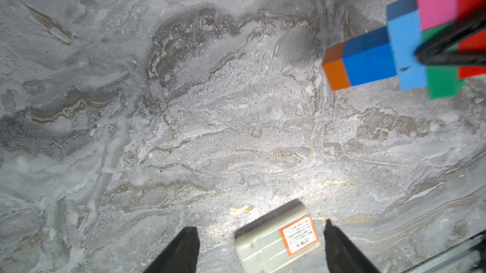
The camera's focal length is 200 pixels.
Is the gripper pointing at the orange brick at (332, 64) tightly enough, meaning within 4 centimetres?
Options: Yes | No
No
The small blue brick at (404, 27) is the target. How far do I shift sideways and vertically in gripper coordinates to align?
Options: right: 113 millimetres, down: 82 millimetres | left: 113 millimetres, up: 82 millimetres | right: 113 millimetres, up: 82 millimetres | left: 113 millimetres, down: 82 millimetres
right: 113 millimetres, up: 82 millimetres
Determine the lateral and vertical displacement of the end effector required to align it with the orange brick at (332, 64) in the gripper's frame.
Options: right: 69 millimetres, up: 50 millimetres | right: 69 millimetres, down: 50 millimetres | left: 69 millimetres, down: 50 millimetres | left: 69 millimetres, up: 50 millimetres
right: 69 millimetres, up: 50 millimetres
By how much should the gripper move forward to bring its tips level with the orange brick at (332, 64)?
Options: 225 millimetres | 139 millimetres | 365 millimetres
139 millimetres
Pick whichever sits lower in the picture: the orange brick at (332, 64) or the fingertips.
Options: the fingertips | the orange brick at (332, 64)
the fingertips
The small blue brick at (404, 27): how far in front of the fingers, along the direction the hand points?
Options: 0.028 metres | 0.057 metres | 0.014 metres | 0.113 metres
0.113 metres
